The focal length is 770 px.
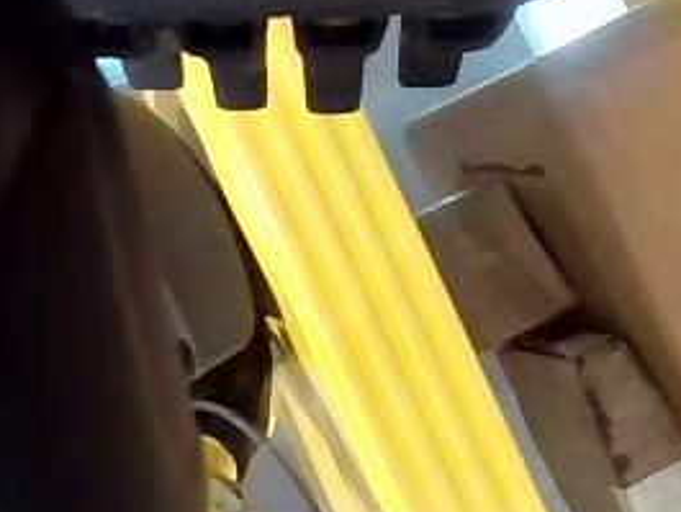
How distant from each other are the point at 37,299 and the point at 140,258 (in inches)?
0.70

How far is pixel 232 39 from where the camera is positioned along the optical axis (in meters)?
0.113

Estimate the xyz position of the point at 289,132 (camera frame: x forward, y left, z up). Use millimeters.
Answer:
(237, 16, 38)

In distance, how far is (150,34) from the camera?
0.340 feet

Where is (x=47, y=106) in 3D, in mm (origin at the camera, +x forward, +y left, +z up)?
(55, 22, 11)

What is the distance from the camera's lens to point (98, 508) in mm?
61

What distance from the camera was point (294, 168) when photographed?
0.788ft

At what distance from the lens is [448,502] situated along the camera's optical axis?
26.9 centimetres

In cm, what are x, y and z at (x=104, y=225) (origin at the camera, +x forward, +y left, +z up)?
(6.2, 1.9, 0.2)

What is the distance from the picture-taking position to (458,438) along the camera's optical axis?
26.8cm

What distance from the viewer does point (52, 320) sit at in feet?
0.179

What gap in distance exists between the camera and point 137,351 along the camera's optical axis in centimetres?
6.7

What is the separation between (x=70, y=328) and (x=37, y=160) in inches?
0.51

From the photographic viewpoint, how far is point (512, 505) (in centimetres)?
27.6
